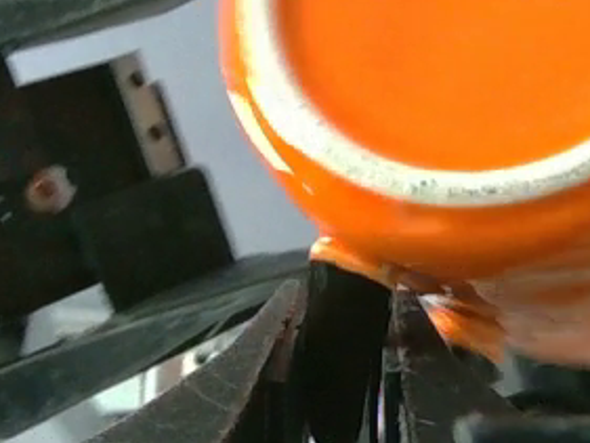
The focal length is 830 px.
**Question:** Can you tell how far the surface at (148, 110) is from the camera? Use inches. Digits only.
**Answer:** 11.7

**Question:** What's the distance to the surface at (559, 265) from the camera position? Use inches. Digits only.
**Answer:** 3.9

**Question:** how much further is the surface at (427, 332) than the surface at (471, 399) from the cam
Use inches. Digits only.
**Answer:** 0.9

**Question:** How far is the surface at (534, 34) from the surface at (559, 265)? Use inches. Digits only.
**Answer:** 1.2

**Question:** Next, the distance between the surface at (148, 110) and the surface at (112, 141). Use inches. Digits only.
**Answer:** 0.7

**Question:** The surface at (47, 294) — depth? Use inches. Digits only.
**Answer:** 11.2

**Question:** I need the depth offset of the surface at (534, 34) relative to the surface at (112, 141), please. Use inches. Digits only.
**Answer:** -7.5

